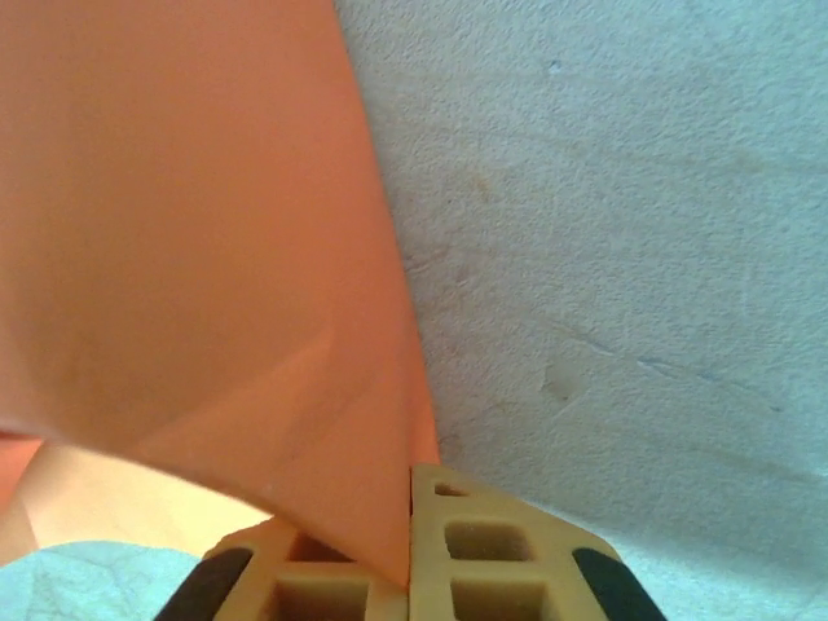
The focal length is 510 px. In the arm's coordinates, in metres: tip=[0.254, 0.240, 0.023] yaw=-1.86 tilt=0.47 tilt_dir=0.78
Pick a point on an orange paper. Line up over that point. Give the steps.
Orange paper: at (208, 326)
Spot straight below the gripper: (440, 474)
Gap right in the picture ~ -0.017 m
Gap up in the picture ~ 0.040 m
Picture right, in the arm's axes = (cos(yaw), sin(yaw)) = (cos(-1.86), sin(-1.86)) = (-0.285, -0.958)
Picture up, in the arm's axes = (-sin(yaw), cos(yaw)) = (0.958, -0.285)
Move = gap right * picture right + gap up * picture up = -0.017 * (-0.285, -0.958) + 0.040 * (0.958, -0.285) = (0.043, 0.005) m
Target = tip + move = (0.254, 0.240) + (0.043, 0.005) = (0.297, 0.245) m
Distance to move = sqrt(0.043**2 + 0.005**2) = 0.043 m
Lined up before moving (within 0.02 m)? 0.043 >= 0.02, so no
